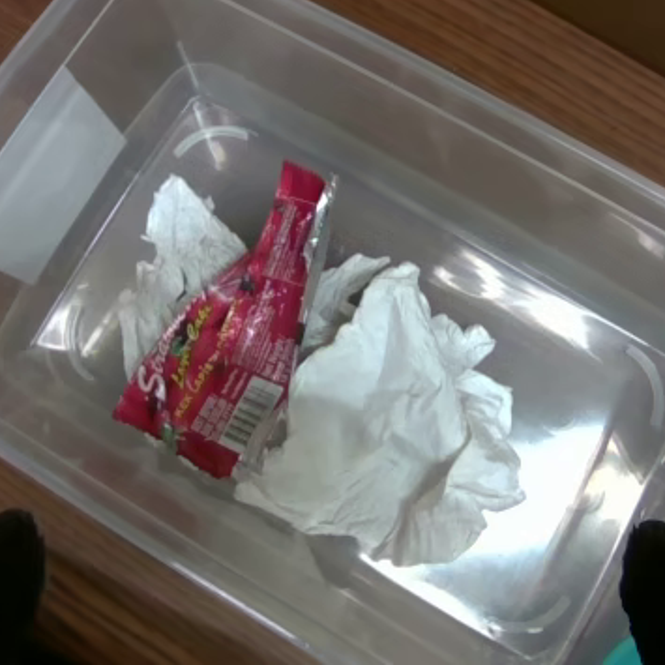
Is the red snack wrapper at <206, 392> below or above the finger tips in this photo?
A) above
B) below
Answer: A)
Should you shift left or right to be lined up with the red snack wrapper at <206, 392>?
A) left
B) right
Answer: A)
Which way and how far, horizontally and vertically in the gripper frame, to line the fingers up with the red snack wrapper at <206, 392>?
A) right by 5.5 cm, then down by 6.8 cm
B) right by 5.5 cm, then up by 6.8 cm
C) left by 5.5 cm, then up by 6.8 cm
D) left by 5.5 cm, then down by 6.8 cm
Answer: D)
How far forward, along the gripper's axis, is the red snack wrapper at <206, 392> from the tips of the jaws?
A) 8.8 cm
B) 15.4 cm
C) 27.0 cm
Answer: B)
